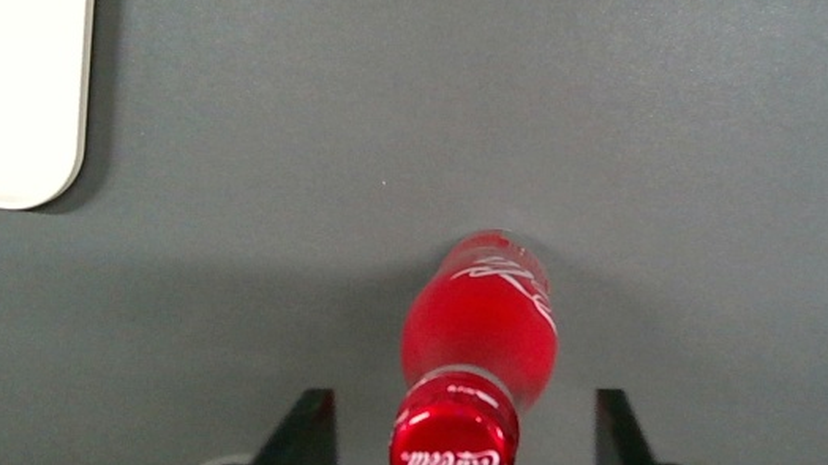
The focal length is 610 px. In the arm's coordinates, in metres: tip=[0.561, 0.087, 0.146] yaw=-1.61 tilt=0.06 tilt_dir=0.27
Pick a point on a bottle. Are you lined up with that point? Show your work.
Bottle: pixel (479, 344)
Spot straight below the gripper: (457, 412)
Offset right in the picture ~ 0.005 m
Offset up in the picture ~ 0.011 m
Picture right, in the arm's axes = (cos(yaw), sin(yaw)) = (cos(-1.61), sin(-1.61)) = (-0.039, -0.999)
Picture up, in the arm's axes = (-sin(yaw), cos(yaw)) = (0.999, -0.039)
Move = offset right * picture right + offset up * picture up = 0.005 * (-0.039, -0.999) + 0.011 * (0.999, -0.039) = (0.011, -0.005) m
Goal = tip + move = (0.561, 0.087) + (0.011, -0.005) = (0.572, 0.082) m
Distance to move = sqrt(0.011**2 + (-0.005)**2) = 0.012 m
Lined up (within 0.02 m)? 0.012 < 0.02, so yes
